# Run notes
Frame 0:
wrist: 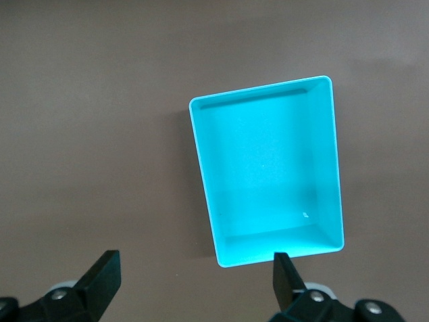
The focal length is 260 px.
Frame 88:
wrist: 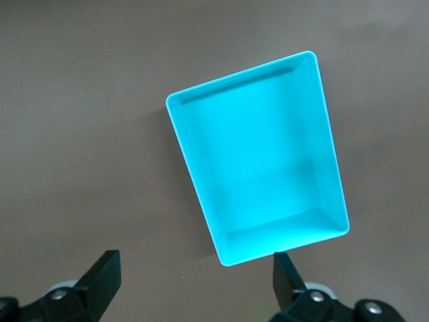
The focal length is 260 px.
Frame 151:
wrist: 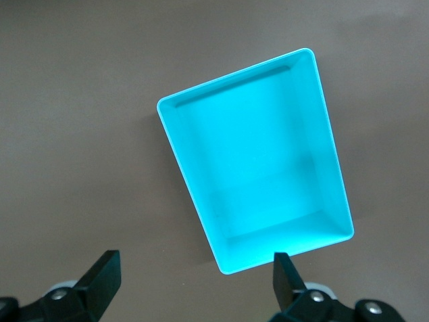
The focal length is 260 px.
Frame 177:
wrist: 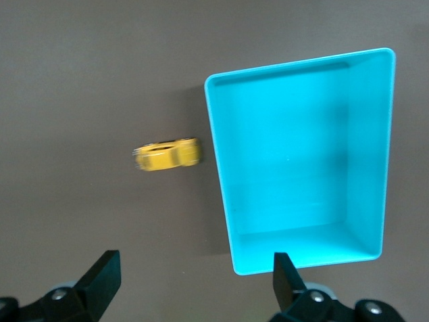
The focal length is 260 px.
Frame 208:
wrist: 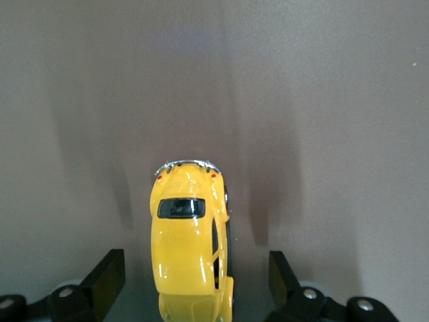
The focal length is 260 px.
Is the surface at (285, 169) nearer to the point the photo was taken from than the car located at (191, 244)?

No.

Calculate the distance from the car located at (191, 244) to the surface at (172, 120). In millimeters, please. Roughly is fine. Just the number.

78

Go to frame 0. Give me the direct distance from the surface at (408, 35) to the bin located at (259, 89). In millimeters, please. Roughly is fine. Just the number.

338

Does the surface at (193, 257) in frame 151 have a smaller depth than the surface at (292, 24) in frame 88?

No.

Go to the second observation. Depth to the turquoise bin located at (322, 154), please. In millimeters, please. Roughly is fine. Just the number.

466

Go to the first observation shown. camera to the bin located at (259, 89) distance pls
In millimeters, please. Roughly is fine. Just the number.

444

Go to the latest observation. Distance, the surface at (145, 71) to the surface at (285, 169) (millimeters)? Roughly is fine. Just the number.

107

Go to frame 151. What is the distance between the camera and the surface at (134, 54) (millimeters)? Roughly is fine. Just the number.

472

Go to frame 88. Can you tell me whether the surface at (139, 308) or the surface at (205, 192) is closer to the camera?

surface at (205, 192)

